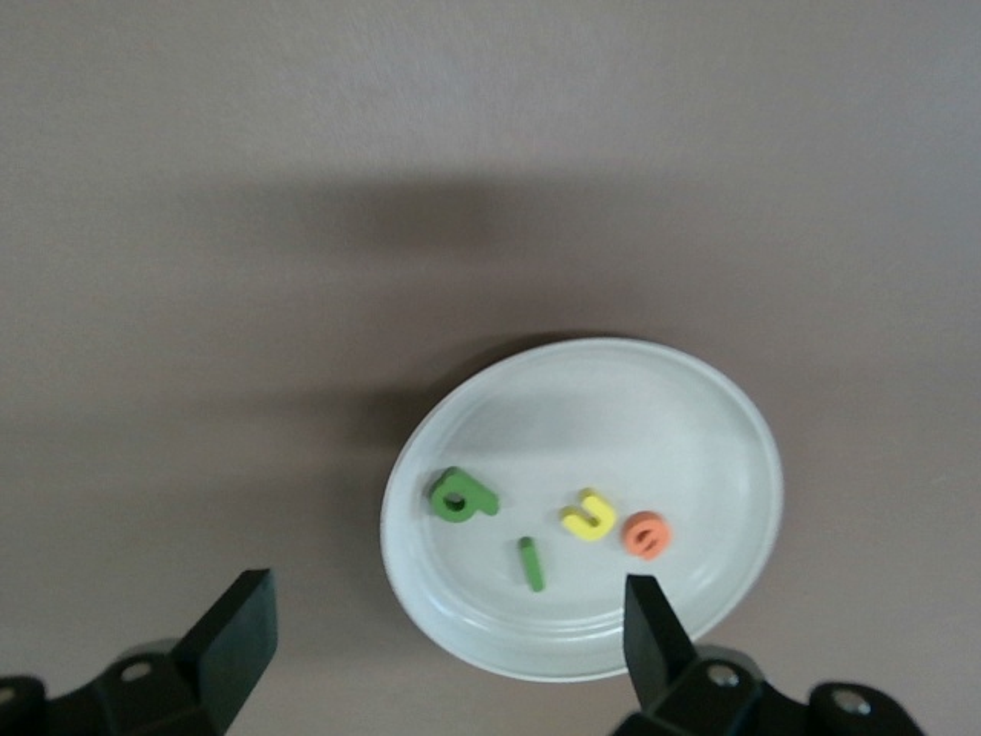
Distance from the fingertips to the beige plate at (722,459): 188mm.
